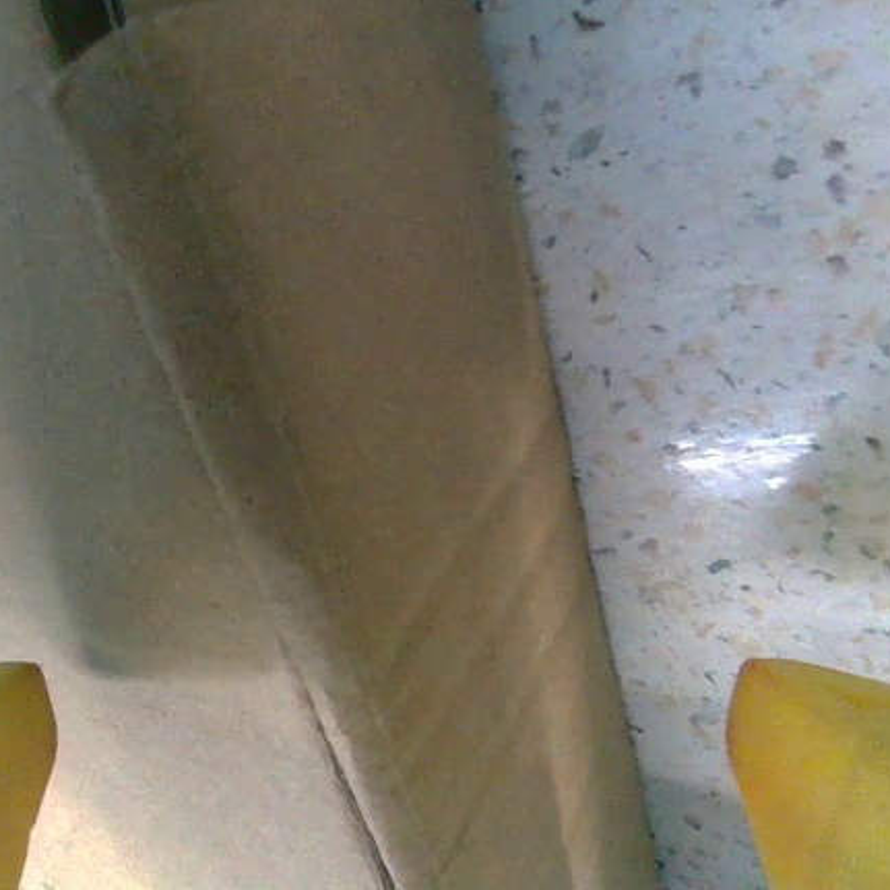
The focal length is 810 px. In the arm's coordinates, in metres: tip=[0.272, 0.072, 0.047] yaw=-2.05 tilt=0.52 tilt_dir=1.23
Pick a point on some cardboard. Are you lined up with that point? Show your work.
Cardboard: pixel (133, 364)
Where the gripper would land: (515, 515)
Gap right in the image ≈ -0.023 m
Gap up in the image ≈ 0.042 m
Image right, in the arm's axes = (cos(yaw), sin(yaw)) = (cos(-2.05), sin(-2.05)) = (-0.461, -0.887)
Image up, in the arm's axes = (-sin(yaw), cos(yaw)) = (0.887, -0.461)
Move = gap right * image right + gap up * image up = -0.023 * (-0.461, -0.887) + 0.042 * (0.887, -0.461) = (0.048, 0.001) m
Goal = tip + move = (0.272, 0.072) + (0.048, 0.001) = (0.320, 0.073) m
Length of the move = sqrt(0.048^2 + 0.001^2) = 0.048 m
Lined up (within 0.02 m)? 0.048 >= 0.02, so no
